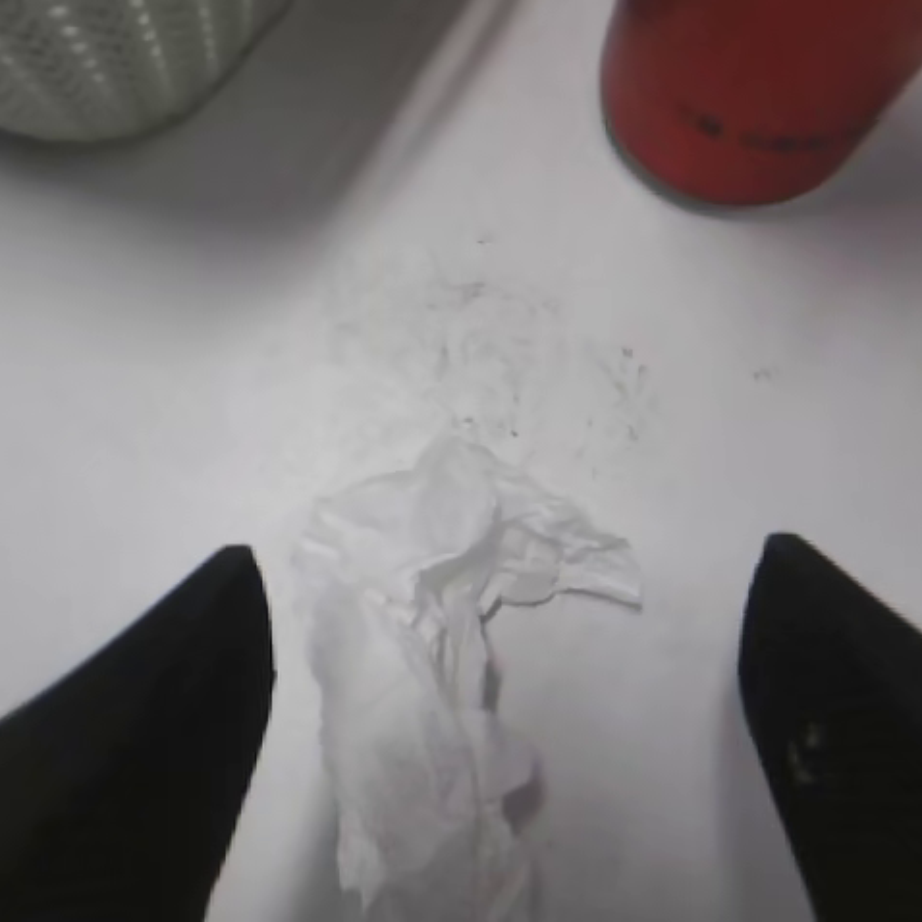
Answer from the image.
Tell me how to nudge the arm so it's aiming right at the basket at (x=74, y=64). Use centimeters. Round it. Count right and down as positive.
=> -6, -6
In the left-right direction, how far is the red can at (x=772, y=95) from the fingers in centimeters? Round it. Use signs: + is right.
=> +4
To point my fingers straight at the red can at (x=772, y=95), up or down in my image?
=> up
